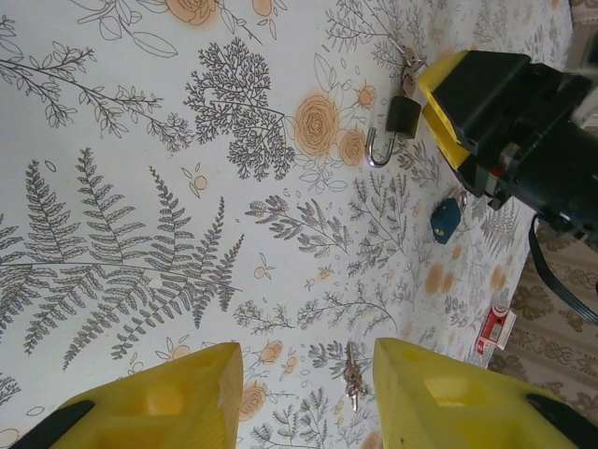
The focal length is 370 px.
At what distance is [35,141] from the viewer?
0.14 metres

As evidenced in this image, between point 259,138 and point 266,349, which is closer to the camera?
point 259,138

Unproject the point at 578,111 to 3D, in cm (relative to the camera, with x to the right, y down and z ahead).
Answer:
(16.8, -6.9, 21.9)

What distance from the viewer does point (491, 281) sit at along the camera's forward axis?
0.56 meters

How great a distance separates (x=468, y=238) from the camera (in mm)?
463

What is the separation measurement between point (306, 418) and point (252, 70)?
27.7cm

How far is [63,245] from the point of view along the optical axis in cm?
15.8

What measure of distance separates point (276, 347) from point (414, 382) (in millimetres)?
208

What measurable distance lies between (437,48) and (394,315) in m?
0.26

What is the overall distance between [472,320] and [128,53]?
55.1 centimetres

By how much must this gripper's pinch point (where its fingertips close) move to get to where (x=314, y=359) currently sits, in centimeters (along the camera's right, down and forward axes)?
(0.8, 7.7, 20.6)

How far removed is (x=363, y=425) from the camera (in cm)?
38.3

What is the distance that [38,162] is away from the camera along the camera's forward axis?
0.477 feet

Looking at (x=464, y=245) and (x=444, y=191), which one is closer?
(x=444, y=191)

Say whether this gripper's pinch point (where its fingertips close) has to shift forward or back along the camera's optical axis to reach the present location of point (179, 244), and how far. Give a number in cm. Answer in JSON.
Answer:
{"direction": "forward", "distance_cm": 10.2}

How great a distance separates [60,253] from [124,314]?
0.04 m

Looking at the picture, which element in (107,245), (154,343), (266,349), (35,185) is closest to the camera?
(35,185)

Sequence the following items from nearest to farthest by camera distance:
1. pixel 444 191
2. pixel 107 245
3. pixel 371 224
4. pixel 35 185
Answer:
pixel 35 185, pixel 107 245, pixel 371 224, pixel 444 191

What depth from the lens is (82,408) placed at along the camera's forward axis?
6.2cm

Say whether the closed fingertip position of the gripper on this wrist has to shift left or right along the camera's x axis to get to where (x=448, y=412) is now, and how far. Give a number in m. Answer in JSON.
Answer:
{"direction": "right", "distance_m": 0.022}

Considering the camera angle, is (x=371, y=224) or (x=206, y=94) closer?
(x=206, y=94)

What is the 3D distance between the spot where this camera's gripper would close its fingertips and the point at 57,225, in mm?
128

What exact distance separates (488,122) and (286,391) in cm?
24.0

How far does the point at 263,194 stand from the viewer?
226mm

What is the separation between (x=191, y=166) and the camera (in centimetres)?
19.0

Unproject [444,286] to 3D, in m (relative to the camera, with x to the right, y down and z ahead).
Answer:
(0.174, 0.075, 0.444)

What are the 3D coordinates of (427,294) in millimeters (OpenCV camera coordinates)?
(144, 79, 418)
